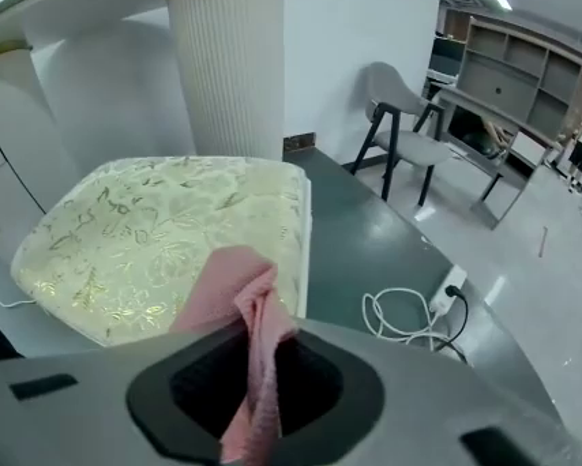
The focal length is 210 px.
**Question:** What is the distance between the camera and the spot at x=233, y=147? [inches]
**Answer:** 20.5 in

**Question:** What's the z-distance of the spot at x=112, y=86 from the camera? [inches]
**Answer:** 19.7 in

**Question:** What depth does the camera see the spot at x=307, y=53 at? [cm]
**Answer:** 79.7 cm

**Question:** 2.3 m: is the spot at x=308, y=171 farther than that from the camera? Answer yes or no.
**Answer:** No

